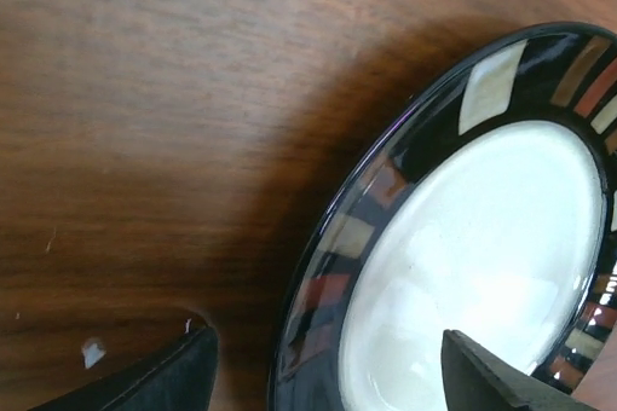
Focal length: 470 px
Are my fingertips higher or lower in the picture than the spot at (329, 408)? higher
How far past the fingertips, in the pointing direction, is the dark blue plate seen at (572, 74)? 7.9 centimeters
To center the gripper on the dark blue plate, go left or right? right
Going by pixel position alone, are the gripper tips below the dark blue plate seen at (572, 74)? yes
